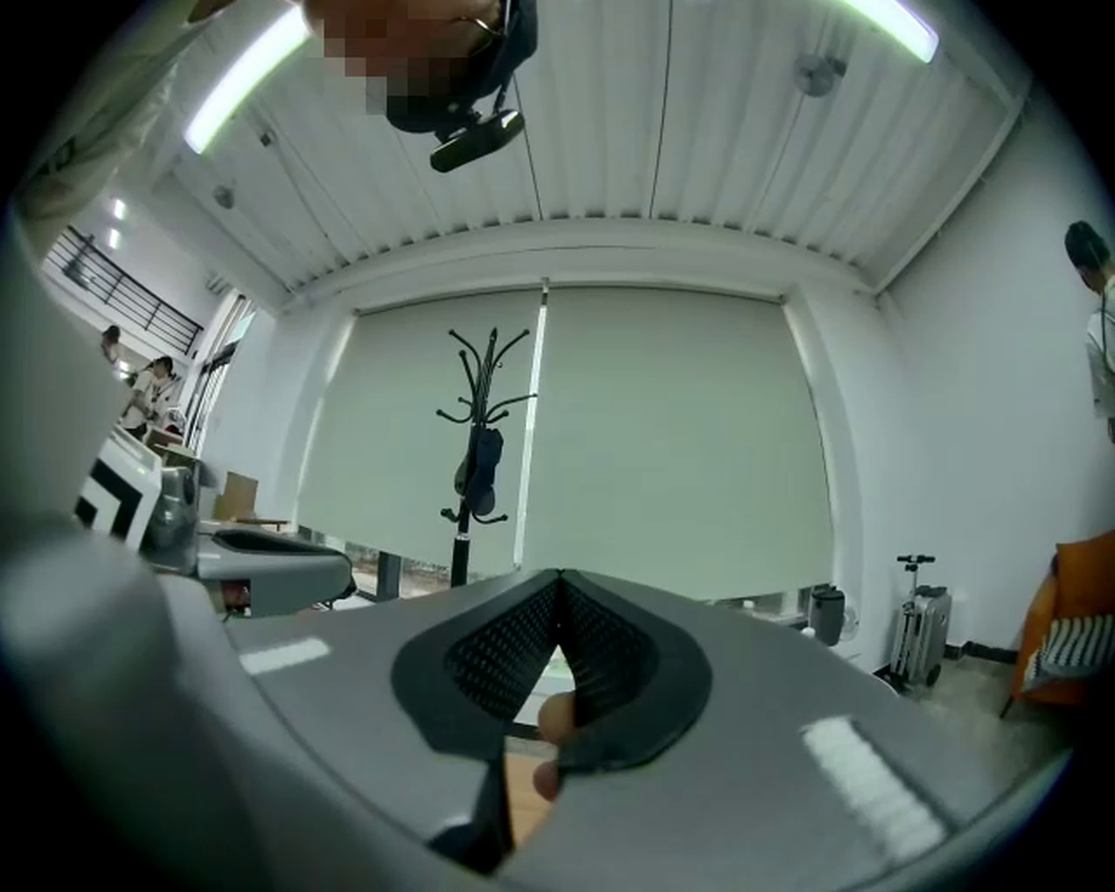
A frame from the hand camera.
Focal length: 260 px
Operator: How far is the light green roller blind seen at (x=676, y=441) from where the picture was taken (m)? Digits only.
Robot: 1.263
